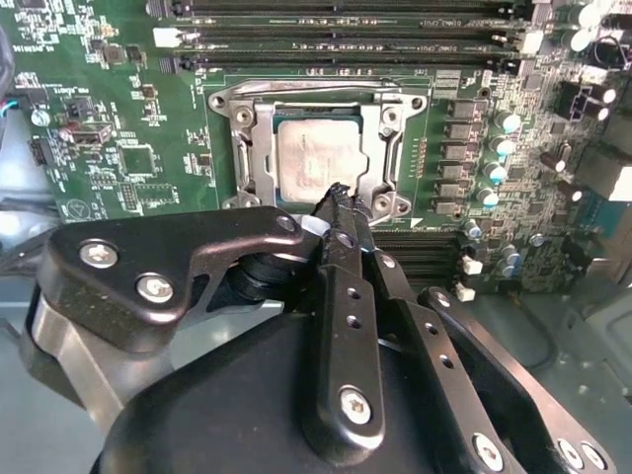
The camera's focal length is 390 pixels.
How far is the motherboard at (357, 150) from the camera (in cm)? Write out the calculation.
True span ≈ 28.5 cm
Endpoints: (32, 150), (620, 150)
Apparent span = 620 − 32 = 588 px
Distance from the camera = focal length × true span ÷ apparent span = 390 × 28.5 ÷ 588 = 18.9 cm
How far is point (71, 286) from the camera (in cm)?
6.4
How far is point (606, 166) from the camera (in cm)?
18.4
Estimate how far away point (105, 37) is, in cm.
17.0
